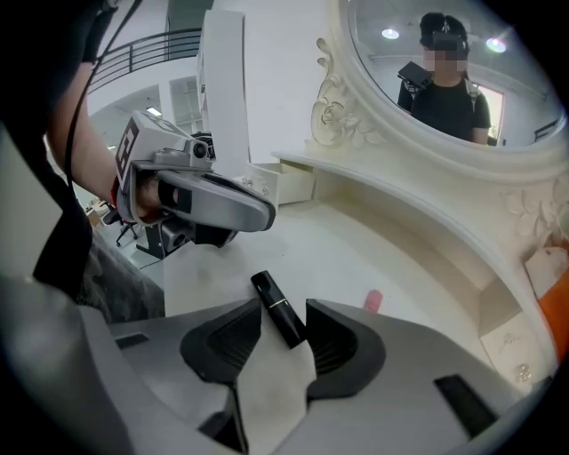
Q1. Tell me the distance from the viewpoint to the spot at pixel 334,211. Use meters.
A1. 0.265 meters.

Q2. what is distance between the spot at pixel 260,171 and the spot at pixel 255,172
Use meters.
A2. 0.016 meters.

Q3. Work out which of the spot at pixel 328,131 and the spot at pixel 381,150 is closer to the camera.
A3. The spot at pixel 381,150.

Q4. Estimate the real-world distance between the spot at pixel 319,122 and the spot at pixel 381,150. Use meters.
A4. 0.189 meters.

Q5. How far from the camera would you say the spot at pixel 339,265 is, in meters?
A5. 0.162 meters.

